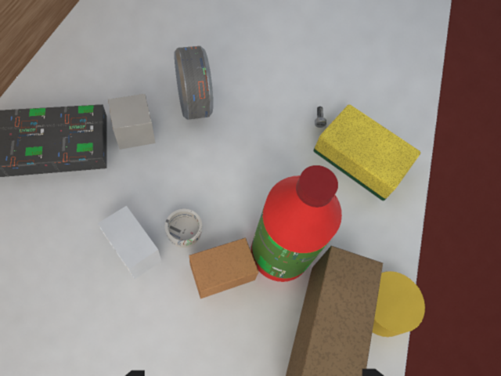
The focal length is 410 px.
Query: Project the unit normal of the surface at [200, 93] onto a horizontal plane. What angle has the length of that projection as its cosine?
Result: about 32°
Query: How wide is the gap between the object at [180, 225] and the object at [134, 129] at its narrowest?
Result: about 4.0 inches
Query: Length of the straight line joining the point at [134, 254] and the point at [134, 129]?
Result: about 5.9 inches
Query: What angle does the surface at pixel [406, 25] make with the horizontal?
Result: about 0°
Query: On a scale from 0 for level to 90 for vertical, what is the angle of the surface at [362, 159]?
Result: about 1°
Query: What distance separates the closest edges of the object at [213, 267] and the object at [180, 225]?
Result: about 0.7 inches
